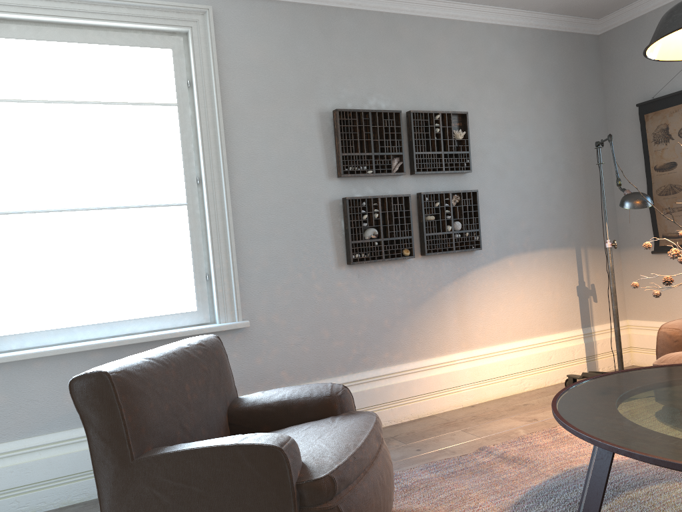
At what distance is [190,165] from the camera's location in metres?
3.31

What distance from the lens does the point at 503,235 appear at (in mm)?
4225

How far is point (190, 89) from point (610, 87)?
10.8ft

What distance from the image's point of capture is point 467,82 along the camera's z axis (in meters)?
4.15

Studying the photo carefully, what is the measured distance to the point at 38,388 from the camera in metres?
2.90

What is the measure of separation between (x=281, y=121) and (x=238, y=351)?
1.38 meters

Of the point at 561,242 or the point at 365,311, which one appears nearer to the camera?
the point at 365,311

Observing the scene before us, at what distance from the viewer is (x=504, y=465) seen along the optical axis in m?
2.81

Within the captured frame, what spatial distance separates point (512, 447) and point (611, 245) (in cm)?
140

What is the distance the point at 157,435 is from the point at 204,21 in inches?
92.1

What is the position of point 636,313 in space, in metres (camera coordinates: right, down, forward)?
(2.33, 0.48, 4.66)

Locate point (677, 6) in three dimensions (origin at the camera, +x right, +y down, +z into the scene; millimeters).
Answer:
(1042, -761, 1831)

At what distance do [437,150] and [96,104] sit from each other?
2132 millimetres

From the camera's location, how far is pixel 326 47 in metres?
3.68

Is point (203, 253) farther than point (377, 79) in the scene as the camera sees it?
No

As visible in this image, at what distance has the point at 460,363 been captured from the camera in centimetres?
398

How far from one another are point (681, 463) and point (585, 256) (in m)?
3.31

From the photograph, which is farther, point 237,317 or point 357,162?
point 357,162

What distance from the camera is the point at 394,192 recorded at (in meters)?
3.85

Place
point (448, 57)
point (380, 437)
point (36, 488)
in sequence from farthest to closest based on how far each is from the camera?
point (448, 57), point (36, 488), point (380, 437)

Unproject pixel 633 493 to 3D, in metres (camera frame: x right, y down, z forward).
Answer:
(1.18, 0.97, 2.37)

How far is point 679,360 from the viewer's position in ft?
9.83

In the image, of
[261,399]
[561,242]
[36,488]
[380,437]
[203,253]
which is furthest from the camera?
[561,242]
